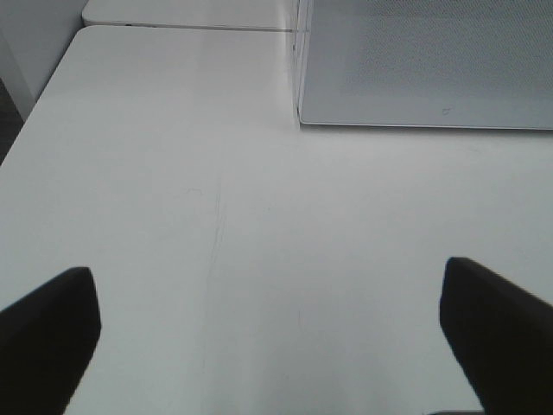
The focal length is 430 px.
**Question:** Tell me which of the point at <78, 67> and the point at <416, 67> is more distant from the lens. Use a full sentence.
**Answer:** Comparing how far the point at <78, 67> and the point at <416, 67> are from the camera, the farther is the point at <78, 67>.

**Question:** The white table at <174, 173> is how far from the camera? Use a full sentence.
**Answer:** From the lens, the white table at <174, 173> is about 19.1 in away.

**Question:** In this image, which is closer: the point at <341, 70> or the point at <364, 344>? Use a full sentence.
**Answer:** Of the point at <341, 70> and the point at <364, 344>, the camera is closer to the point at <364, 344>.

**Question:** what depth is the point at <511, 25> at
Use a full sentence.
**Answer:** The image puts the point at <511, 25> at a depth of 17.0 in.

**Question:** Estimate how far from the lens the point at <534, 124> is. Use a full sentence.
**Answer:** The camera sees the point at <534, 124> at a depth of 20.8 in.

**Question:** depth from camera for the point at <326, 195>
Use a full sentence.
**Answer:** In this image, the depth of the point at <326, 195> is roughly 18.4 in.

